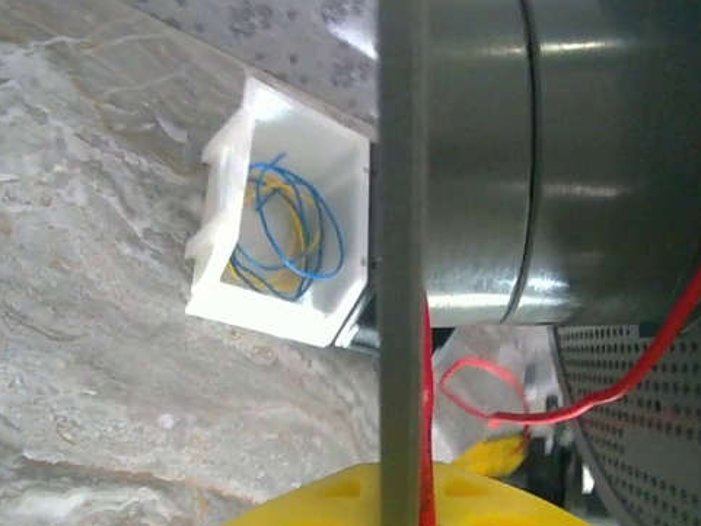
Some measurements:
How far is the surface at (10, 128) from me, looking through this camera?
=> about 40.8 centimetres
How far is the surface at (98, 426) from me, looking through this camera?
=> about 37.5 centimetres
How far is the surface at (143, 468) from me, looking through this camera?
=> about 38.3 centimetres
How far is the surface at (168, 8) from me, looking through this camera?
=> about 52.8 centimetres
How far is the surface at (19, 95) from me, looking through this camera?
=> about 42.0 centimetres
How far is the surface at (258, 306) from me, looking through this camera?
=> about 43.1 centimetres
